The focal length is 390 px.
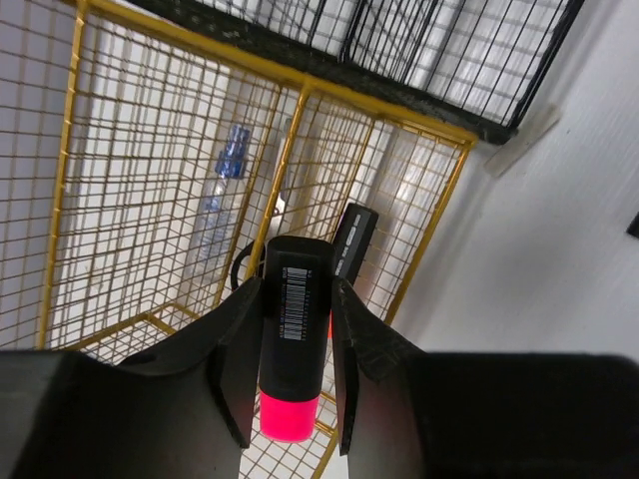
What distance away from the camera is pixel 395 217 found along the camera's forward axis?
1.033 feet

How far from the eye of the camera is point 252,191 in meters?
0.325

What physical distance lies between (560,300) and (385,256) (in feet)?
0.430

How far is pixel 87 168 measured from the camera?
0.436m

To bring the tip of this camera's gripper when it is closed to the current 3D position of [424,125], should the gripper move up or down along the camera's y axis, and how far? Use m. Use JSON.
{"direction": "up", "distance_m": 0.071}

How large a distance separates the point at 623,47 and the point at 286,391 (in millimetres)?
287

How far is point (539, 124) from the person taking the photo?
265mm

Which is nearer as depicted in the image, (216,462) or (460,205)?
(216,462)

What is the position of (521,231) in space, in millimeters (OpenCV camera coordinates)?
(153, -9, 284)

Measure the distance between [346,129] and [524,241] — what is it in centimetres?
15.7

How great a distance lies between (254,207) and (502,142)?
19.1 centimetres

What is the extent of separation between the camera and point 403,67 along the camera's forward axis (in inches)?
11.41

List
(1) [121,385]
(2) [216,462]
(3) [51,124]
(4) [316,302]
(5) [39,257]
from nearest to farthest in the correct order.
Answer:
(1) [121,385]
(2) [216,462]
(4) [316,302]
(3) [51,124]
(5) [39,257]

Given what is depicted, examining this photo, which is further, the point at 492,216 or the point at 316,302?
the point at 492,216

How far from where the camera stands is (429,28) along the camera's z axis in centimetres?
27.9

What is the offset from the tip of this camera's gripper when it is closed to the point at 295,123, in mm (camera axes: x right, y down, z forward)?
(-2, -68, 19)

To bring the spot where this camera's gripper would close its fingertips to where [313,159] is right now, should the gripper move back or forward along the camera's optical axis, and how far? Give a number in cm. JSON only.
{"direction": "forward", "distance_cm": 16.7}

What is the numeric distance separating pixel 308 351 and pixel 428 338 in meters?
0.205

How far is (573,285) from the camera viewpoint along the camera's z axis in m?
0.278

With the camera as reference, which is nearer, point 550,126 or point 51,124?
point 550,126

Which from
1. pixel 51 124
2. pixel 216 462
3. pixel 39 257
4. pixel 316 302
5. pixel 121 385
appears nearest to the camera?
pixel 121 385

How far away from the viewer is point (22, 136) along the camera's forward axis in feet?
1.262

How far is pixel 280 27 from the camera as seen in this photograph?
1.029 feet

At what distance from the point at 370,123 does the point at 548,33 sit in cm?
12.8

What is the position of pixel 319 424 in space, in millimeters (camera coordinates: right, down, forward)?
(6, 156, 336)

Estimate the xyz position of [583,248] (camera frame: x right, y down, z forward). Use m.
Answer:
(0.190, 0.004, 0.271)

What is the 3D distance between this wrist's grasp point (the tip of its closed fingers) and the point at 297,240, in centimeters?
1.8
